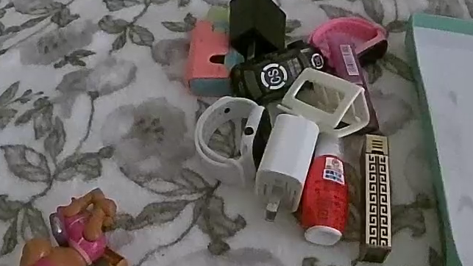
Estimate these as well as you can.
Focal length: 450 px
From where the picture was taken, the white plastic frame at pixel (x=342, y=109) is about 0.27 m away.
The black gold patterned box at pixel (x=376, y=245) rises 0.02 m from the table.
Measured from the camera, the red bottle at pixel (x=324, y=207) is 0.25 m away.
